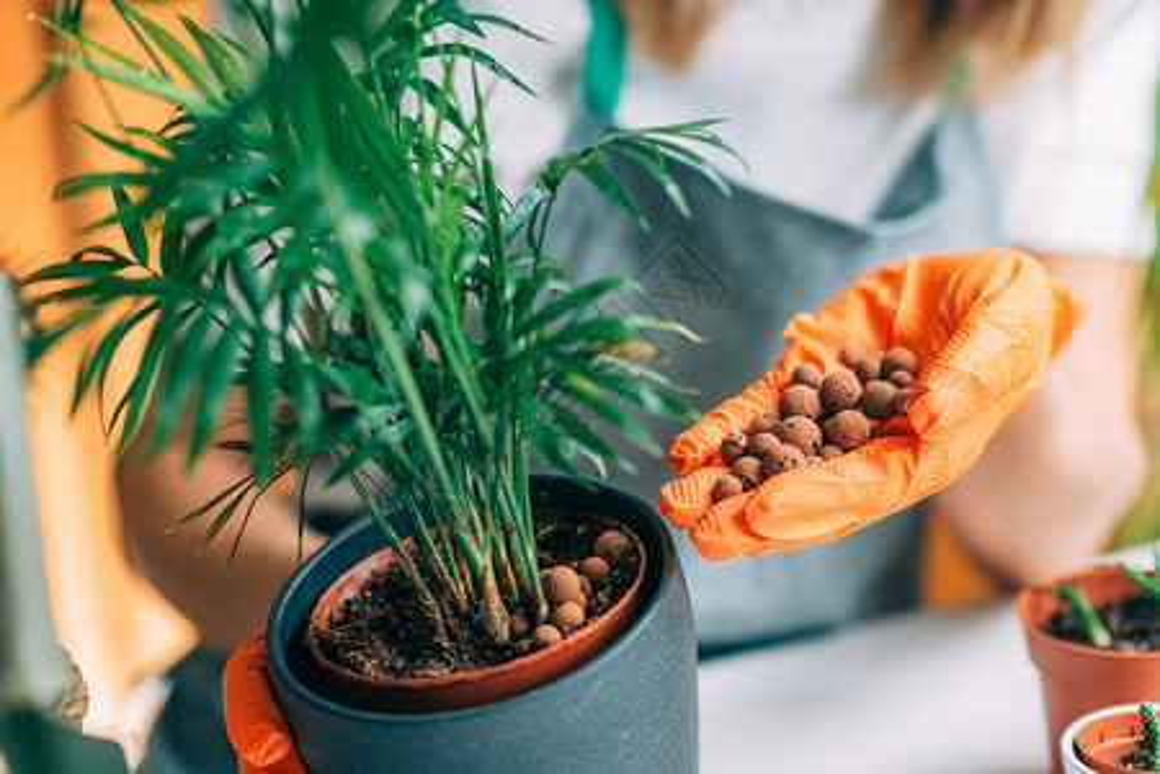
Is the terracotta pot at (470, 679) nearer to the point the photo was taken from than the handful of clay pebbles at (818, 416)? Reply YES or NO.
YES

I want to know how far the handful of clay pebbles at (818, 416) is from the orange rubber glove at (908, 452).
4.8 cm

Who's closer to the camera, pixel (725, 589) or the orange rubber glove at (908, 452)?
the orange rubber glove at (908, 452)

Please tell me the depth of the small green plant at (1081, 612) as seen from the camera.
60.4 cm

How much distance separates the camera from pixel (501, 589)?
47.8 cm

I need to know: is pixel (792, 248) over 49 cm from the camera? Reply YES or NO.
YES

